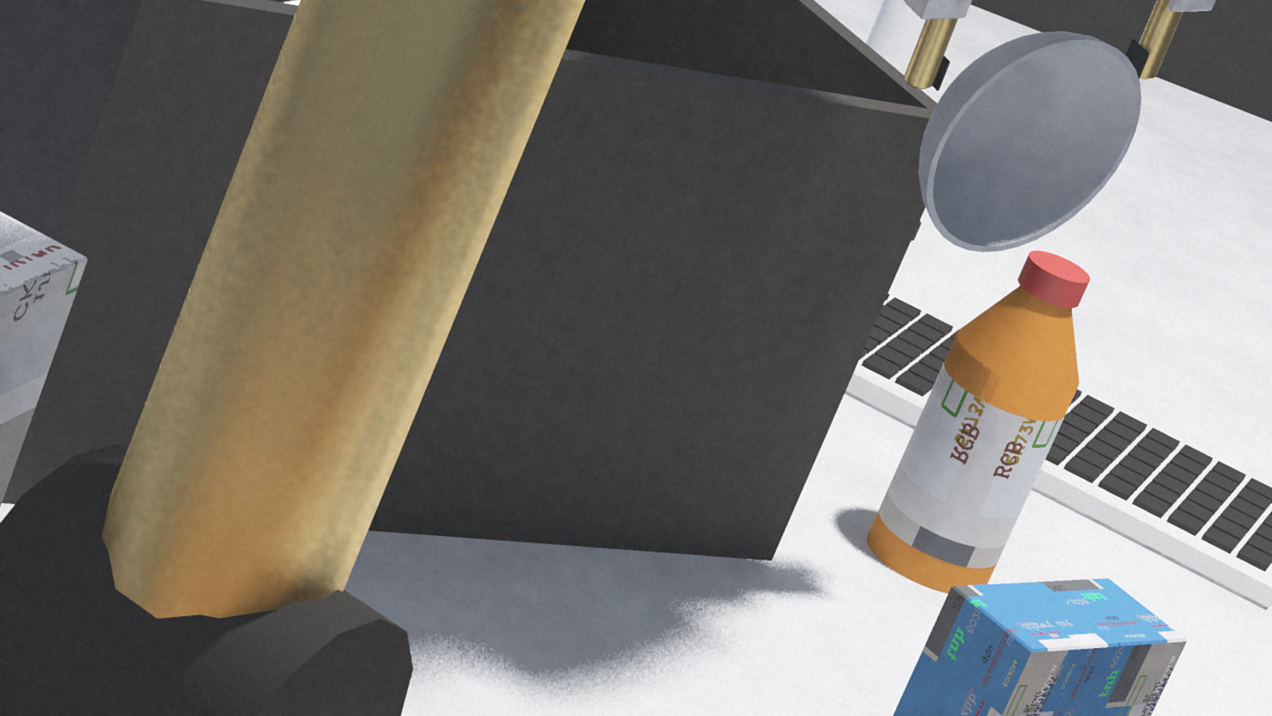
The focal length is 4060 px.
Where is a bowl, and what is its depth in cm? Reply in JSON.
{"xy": [1027, 138], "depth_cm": 172.2}
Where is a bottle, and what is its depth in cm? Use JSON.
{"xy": [984, 432], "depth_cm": 182.1}
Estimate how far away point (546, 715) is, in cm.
159.2
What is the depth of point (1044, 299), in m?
1.813
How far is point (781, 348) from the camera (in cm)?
174.8
